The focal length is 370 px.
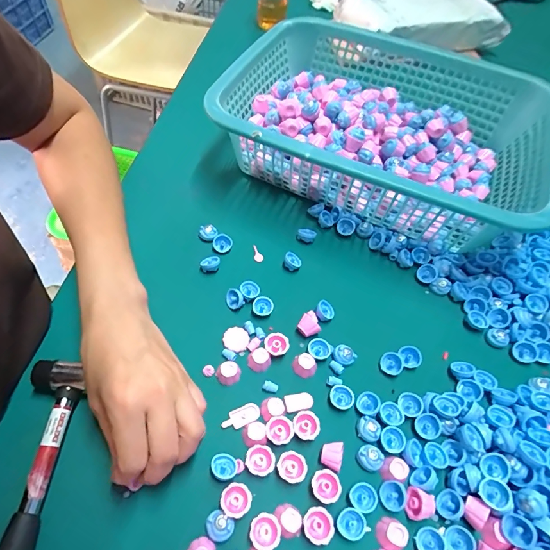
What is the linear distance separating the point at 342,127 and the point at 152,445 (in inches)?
14.78

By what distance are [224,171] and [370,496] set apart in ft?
1.223

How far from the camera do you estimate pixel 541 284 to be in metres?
0.373

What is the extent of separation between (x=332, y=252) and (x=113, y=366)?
9.86 inches

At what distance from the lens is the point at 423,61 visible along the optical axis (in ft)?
1.647

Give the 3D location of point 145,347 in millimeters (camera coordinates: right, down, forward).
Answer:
(-91, 51, 248)

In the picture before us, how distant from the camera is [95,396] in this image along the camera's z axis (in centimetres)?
23.6

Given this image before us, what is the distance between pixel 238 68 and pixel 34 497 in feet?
1.477

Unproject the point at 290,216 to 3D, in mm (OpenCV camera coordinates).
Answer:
(16, -66, 424)

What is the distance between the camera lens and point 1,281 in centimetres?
23.7

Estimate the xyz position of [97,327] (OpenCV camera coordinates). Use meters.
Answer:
(-0.126, 0.037, 0.249)

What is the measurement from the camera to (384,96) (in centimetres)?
49.5

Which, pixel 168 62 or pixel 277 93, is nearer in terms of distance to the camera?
pixel 277 93

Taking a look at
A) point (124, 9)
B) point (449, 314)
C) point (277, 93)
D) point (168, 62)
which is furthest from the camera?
point (168, 62)

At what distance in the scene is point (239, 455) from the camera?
27.3 centimetres

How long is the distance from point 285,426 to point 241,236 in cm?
20.2

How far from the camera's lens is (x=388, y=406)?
0.993ft

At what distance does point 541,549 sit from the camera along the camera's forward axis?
24.4 centimetres

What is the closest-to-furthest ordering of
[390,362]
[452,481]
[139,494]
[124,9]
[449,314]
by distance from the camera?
[139,494], [452,481], [390,362], [449,314], [124,9]

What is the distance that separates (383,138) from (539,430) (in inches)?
12.89

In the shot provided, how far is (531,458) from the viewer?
0.271 metres

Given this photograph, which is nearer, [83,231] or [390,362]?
[83,231]
